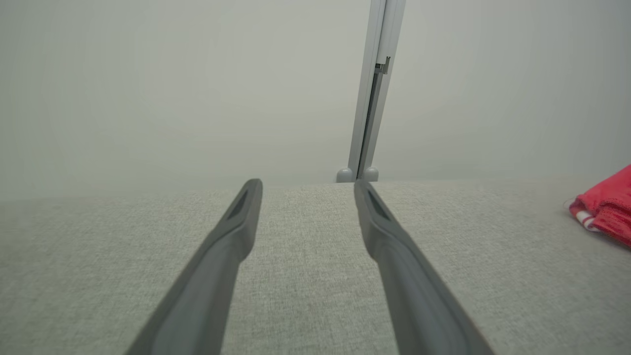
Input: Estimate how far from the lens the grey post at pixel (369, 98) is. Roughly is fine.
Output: The grey post at pixel (369, 98) sits about 22in away.
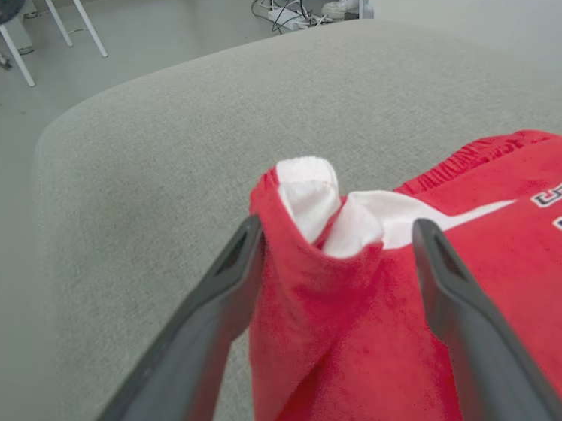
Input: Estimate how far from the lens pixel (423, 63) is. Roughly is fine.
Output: Pixel (423, 63) sits about 14in away.
